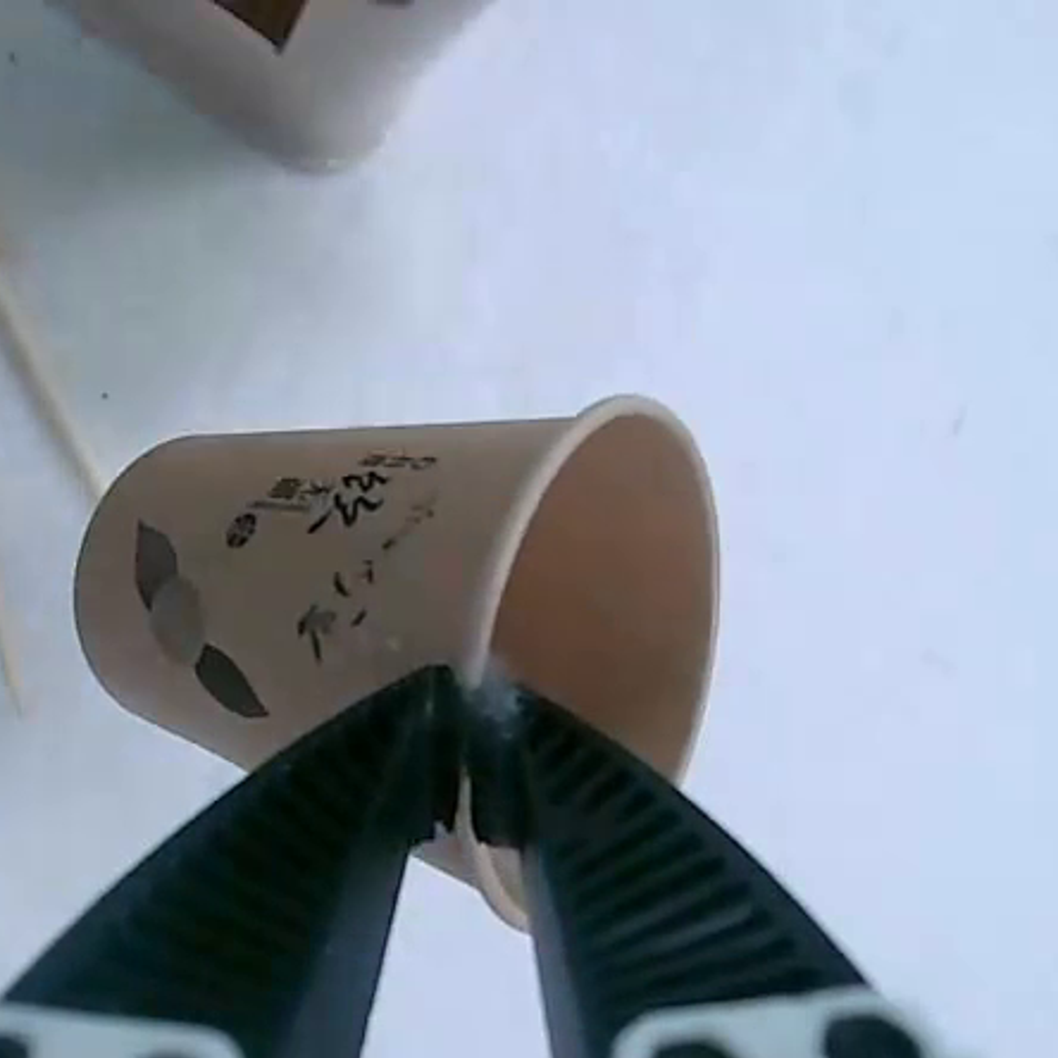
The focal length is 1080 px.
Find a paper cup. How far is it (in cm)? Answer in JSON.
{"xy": [332, 561], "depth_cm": 15.4}
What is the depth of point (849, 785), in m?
0.349
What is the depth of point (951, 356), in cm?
33.9
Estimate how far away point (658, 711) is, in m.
0.188
